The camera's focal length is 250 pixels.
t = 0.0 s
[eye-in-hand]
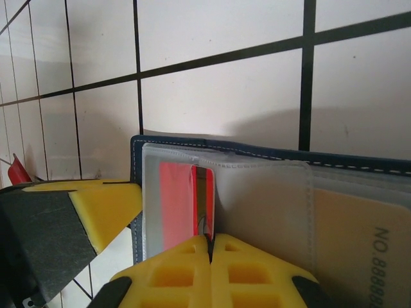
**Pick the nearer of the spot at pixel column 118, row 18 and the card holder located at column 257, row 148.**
The card holder located at column 257, row 148, I think.

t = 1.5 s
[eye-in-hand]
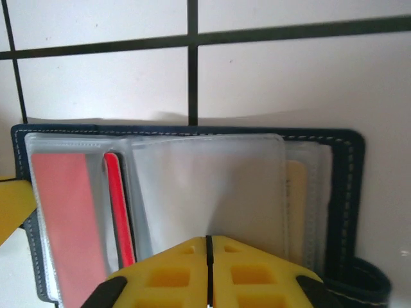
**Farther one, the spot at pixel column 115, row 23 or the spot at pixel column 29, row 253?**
The spot at pixel column 29, row 253 is the farther one.

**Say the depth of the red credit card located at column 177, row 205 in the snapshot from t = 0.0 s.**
Roughly 121 mm.

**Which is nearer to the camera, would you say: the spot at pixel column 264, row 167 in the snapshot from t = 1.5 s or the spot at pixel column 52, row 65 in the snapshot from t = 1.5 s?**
I'd say the spot at pixel column 264, row 167 in the snapshot from t = 1.5 s.

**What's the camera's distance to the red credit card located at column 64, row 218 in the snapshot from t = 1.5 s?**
It's 117 mm away.

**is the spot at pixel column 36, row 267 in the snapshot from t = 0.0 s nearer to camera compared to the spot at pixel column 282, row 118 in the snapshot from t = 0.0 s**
no

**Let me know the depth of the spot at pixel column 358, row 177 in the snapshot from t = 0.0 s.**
Around 74 mm.

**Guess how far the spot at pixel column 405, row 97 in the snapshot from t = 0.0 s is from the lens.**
Roughly 68 mm from the viewpoint.

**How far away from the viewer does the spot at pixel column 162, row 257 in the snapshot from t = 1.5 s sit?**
74 mm or so.

